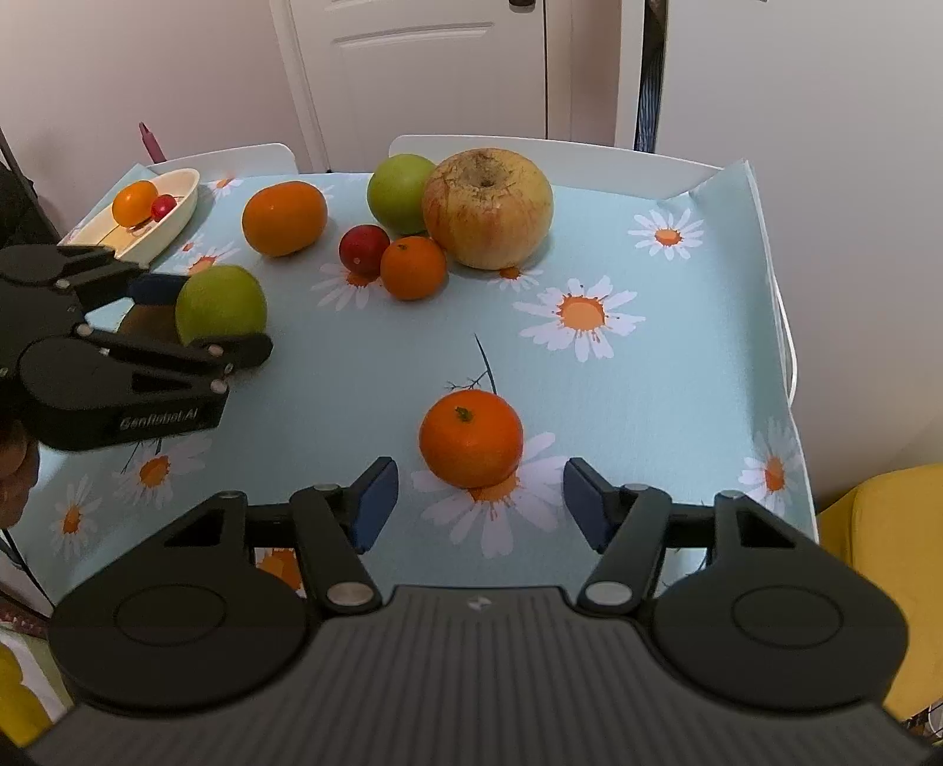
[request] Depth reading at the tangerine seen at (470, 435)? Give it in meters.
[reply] 0.155 metres
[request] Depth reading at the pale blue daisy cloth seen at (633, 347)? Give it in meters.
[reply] 0.210 metres
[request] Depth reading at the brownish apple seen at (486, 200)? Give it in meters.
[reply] 0.211 metres
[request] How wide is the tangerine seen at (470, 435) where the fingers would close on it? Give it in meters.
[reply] 0.039 metres
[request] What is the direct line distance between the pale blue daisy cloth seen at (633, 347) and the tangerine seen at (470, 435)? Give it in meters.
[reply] 0.104 metres
